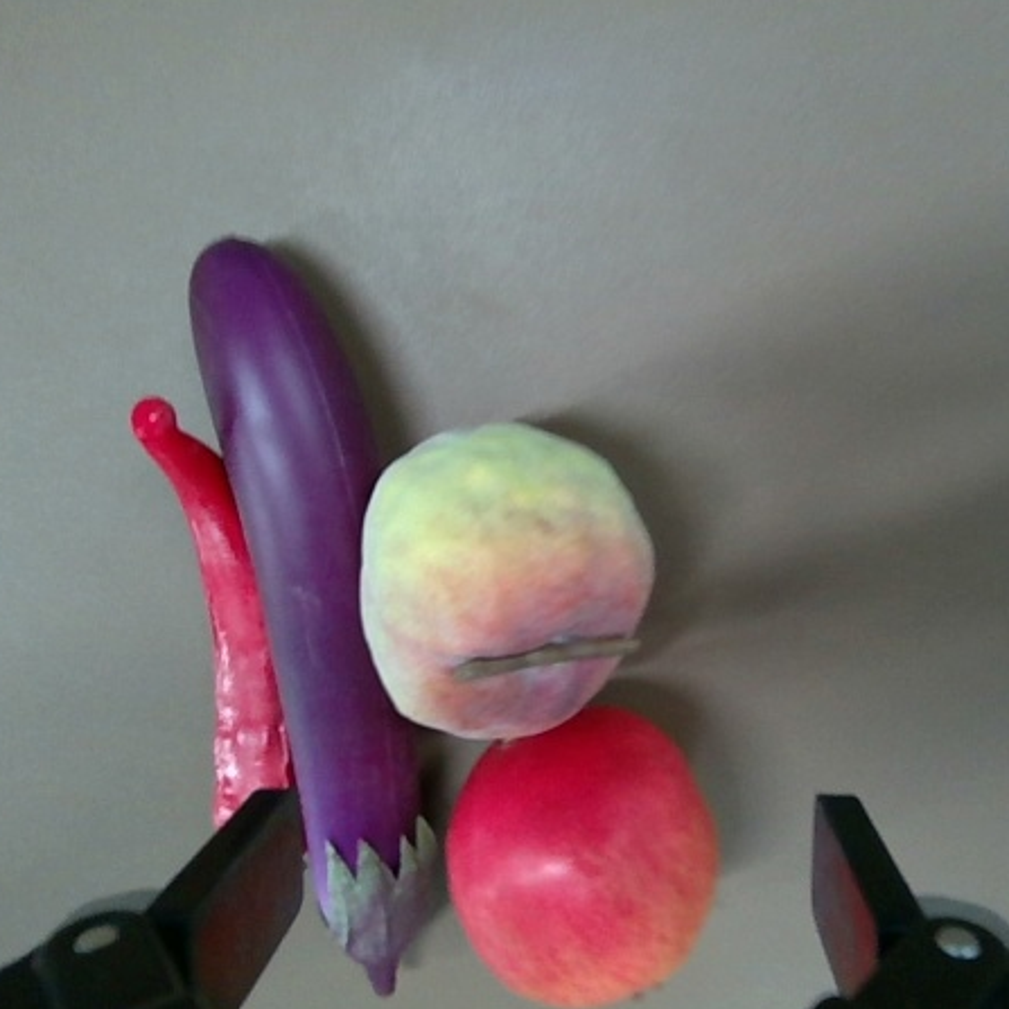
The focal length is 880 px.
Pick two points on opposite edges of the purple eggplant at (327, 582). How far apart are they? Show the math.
Physical span ≈ 21.6 cm
Edges: (251, 243), (408, 943)
Span in pixels = √((408 - 251)² + (943 - 243)²) = 717 px
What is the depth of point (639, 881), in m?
0.220
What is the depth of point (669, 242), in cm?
24.5
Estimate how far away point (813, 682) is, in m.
0.272
